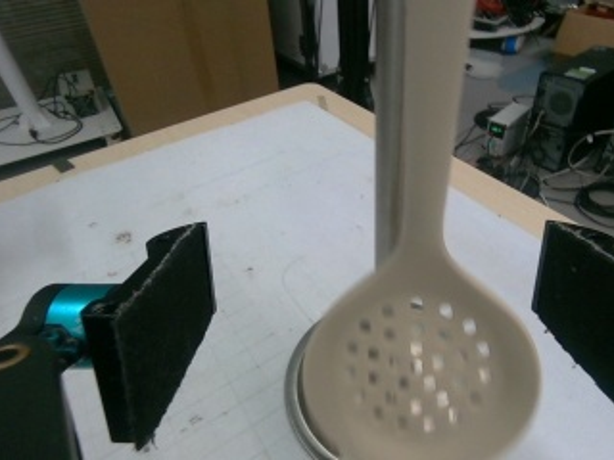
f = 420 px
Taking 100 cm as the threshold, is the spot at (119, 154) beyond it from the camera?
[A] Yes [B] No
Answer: [B]
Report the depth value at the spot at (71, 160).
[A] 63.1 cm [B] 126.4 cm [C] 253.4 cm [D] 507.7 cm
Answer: [A]
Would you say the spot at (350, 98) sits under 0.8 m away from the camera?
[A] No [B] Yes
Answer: [A]
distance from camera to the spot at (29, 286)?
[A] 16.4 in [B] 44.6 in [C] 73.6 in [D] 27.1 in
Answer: [A]
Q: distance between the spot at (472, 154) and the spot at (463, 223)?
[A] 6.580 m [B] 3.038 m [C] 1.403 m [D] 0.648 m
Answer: [C]
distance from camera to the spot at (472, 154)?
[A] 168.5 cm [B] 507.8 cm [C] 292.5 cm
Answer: [A]
